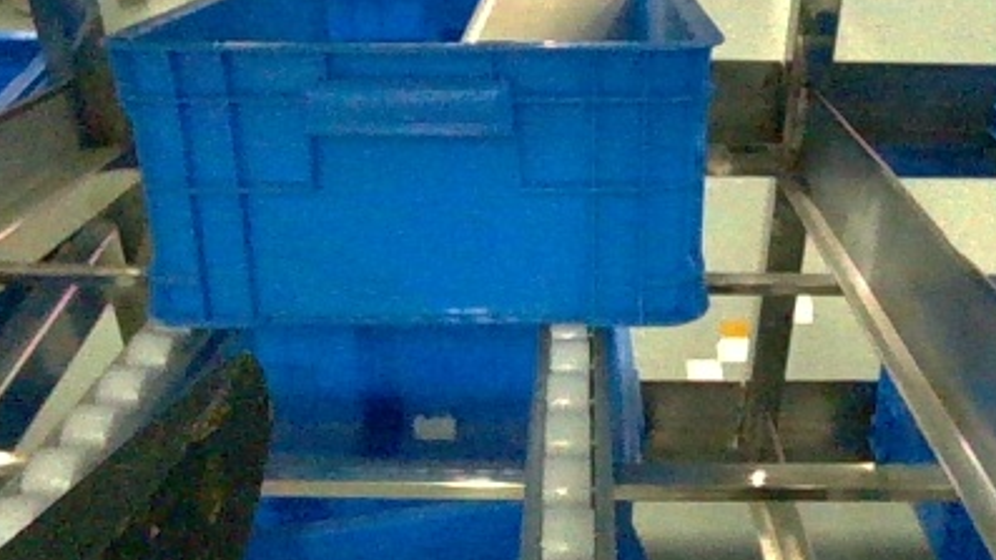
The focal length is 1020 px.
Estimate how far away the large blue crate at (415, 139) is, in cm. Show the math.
Real size ≈ 29.6 cm
Edge pixels: (137, 141), (704, 138)
Size in pixels = √((704 − 137)² + (141 − 138)²) = 567 px
Distance = focal length × real size / size in pixels = 1020 × 29.6 / 567 = 53.2 cm
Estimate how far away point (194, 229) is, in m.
0.543
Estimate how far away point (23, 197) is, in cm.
77.2
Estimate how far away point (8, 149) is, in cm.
76.8
